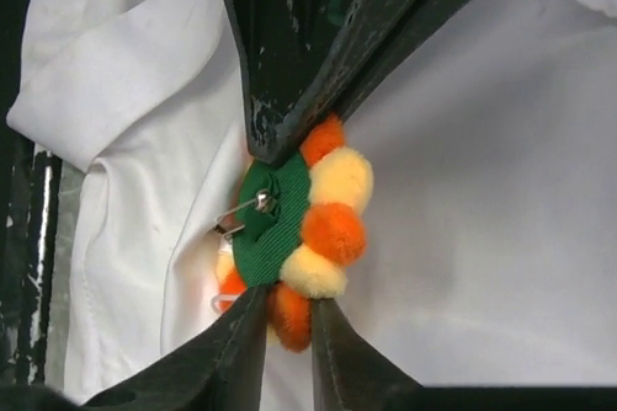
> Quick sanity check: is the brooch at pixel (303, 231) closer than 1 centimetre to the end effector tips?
no
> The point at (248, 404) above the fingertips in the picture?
no
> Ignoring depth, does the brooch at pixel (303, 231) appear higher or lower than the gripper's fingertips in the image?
higher
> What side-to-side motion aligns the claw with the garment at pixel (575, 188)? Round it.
10 centimetres to the right
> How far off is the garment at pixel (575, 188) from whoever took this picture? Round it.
about 18 centimetres
